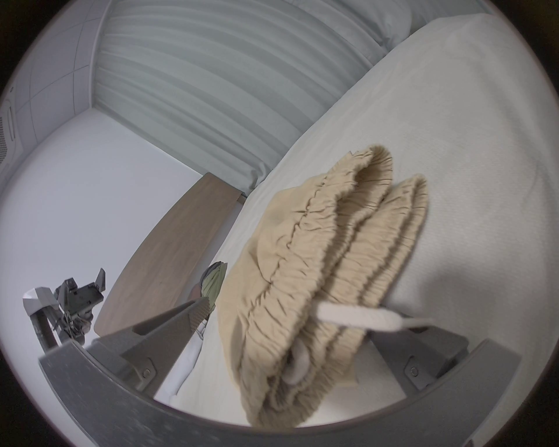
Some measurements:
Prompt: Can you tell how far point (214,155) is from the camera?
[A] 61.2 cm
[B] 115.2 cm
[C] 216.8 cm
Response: B

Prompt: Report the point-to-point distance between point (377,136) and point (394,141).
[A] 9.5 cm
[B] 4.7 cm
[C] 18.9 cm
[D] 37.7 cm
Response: B

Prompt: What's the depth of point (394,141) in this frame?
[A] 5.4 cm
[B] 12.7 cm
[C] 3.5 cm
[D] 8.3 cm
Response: B

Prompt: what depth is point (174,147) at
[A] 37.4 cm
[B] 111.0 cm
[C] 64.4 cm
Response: B

